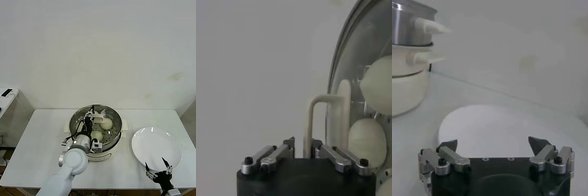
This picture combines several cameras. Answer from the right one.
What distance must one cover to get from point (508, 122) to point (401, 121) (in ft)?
0.817

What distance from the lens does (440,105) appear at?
46.3 centimetres

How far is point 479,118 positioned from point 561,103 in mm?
390

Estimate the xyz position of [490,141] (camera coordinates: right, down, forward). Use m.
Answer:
(0.000, 0.091, 0.366)

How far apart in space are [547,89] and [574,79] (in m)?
0.100

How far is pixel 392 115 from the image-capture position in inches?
13.49

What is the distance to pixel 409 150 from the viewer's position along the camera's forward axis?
289 millimetres

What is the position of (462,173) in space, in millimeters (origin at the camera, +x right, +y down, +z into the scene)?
(-23, 62, 143)

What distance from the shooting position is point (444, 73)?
691 mm

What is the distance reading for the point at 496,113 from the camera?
459 mm

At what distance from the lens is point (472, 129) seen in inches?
15.05

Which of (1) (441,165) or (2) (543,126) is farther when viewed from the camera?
(2) (543,126)

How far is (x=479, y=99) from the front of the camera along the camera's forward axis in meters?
0.575

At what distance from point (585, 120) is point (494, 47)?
1.475 feet

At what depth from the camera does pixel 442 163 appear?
0.474 ft

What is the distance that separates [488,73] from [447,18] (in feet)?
0.816

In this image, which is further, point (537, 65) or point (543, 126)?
point (537, 65)

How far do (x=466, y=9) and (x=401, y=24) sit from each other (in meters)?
0.388

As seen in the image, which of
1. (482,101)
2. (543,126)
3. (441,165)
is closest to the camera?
(441,165)

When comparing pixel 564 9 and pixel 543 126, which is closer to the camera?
pixel 543 126

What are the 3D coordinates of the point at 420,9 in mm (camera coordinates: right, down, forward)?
(-125, -158, 313)

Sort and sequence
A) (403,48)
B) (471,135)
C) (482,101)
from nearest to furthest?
(403,48), (471,135), (482,101)

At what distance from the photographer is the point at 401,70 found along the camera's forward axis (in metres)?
0.321
